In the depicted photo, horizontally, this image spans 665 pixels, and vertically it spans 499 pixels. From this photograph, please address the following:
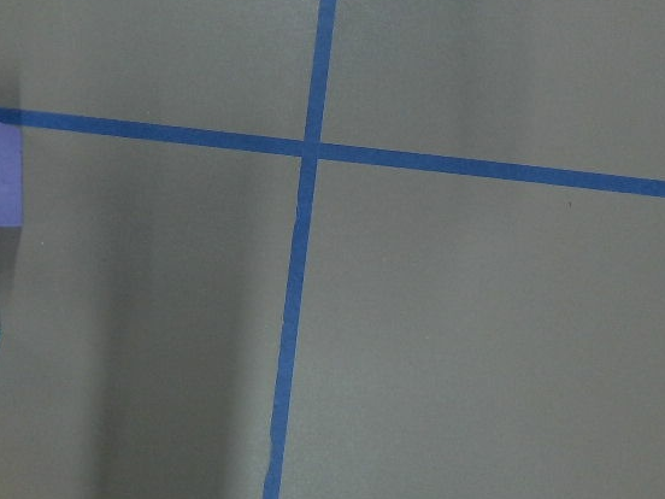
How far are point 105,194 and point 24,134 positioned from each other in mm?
63

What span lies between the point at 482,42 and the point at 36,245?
1.015 feet

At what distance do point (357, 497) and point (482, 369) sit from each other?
0.377ft

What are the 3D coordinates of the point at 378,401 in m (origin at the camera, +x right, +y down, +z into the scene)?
(0.030, 0.098, 0.356)

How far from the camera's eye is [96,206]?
350 millimetres

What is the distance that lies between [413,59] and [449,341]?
0.590ft

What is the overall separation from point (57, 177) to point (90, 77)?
0.219 feet

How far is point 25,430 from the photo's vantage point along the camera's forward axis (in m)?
0.35

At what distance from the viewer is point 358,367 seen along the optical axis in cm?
35.5

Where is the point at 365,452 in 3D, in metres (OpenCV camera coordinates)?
(0.021, 0.130, 0.357)

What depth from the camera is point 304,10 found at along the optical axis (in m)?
0.35

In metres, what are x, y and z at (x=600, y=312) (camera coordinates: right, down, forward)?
(0.171, 0.040, 0.357)

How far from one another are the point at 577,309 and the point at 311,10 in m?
0.25

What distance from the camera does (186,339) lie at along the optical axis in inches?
13.89

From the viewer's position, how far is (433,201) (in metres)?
0.35

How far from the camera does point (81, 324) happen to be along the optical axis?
1.152 feet

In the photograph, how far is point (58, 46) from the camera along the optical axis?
1.138 ft

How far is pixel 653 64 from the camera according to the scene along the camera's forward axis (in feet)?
1.16
